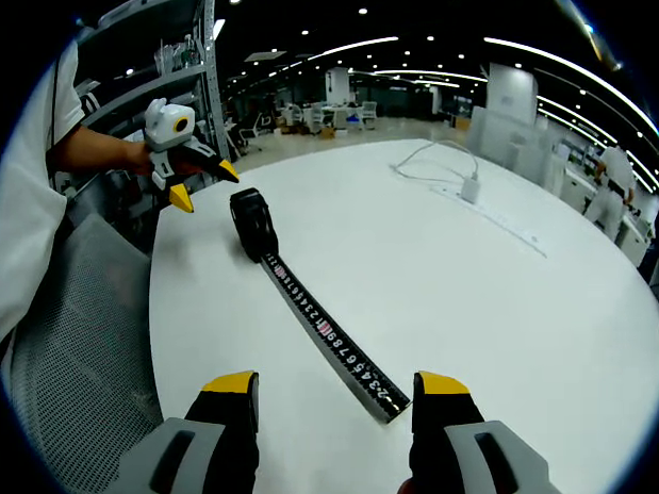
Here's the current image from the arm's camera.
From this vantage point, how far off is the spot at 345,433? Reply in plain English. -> Somewhere near 12.7 cm.
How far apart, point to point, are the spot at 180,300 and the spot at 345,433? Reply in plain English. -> The distance is about 24.3 cm.
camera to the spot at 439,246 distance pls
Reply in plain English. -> Around 29.8 cm.
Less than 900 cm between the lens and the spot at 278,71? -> Yes
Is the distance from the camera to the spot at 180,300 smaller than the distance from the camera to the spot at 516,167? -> Yes
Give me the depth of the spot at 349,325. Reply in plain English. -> About 20.8 cm from the camera.
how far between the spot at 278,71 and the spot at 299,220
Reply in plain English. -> I'd say 568.7 cm.
